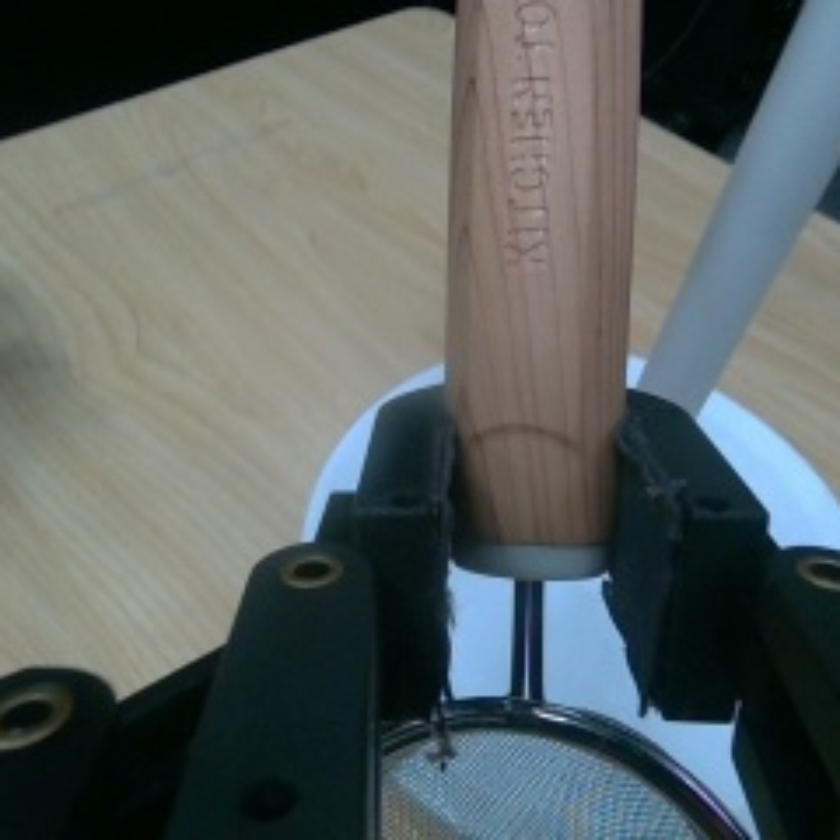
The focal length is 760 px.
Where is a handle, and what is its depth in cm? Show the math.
Location: (547, 50)
Opposite edges: (451, 285), (629, 290)
Span in the image = sqrt((629 - 451)^2 + (290 - 285)^2) = 178 px
Real span ≈ 2.3 cm
Depth = focal length * real span / span in the image = 760 * 2.3 / 178 = 9.8 cm
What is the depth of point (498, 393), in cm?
9.5
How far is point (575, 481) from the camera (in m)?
0.10
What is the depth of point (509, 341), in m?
0.09
